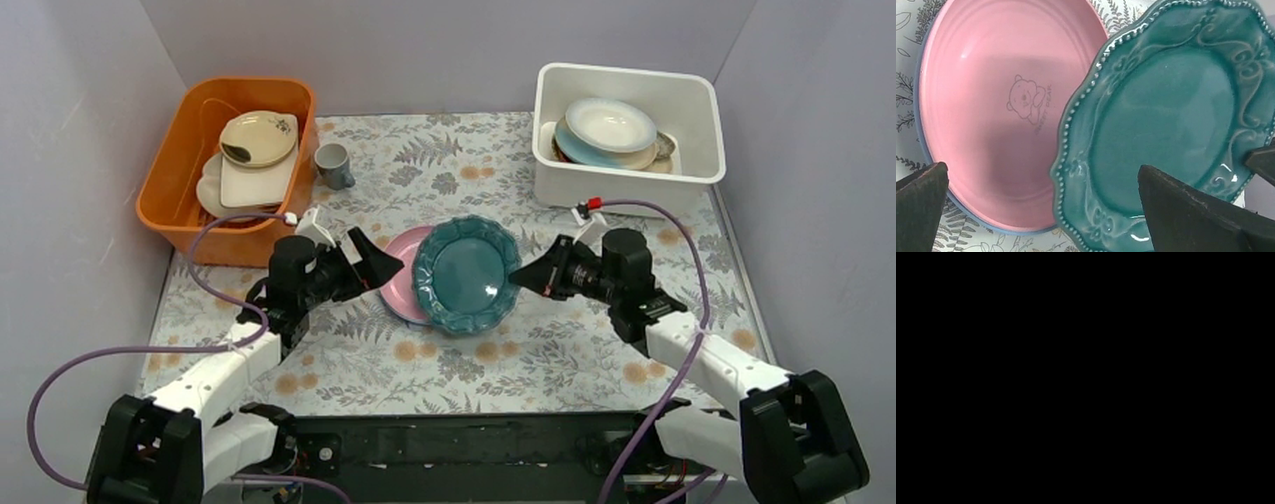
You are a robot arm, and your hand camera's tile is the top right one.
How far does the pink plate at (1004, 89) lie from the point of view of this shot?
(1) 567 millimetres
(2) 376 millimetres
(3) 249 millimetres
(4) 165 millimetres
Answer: (3)
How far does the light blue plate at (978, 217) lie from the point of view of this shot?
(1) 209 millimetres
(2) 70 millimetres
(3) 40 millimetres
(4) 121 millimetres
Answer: (1)
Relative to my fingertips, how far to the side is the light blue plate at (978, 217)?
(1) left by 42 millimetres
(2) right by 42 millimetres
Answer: (1)
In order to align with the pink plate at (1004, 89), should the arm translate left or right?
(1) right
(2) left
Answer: (2)
